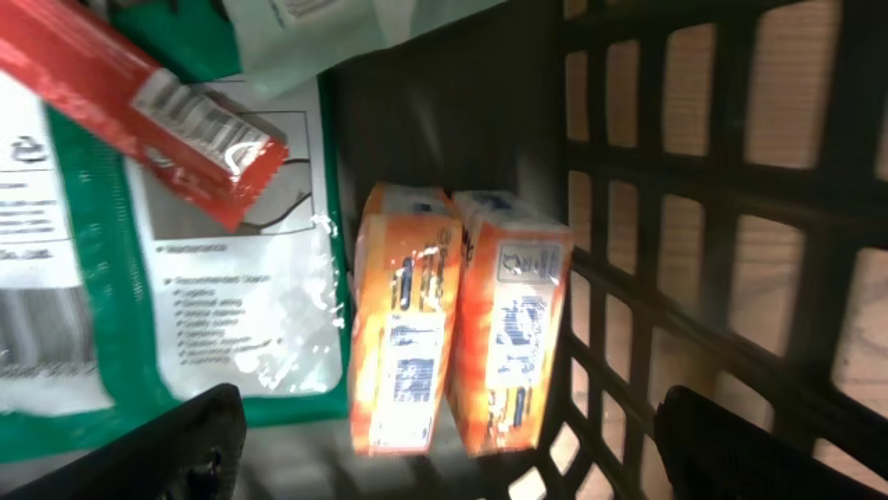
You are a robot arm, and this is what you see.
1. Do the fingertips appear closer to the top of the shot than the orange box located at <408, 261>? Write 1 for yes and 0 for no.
0
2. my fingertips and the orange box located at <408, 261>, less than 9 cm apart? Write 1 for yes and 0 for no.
1
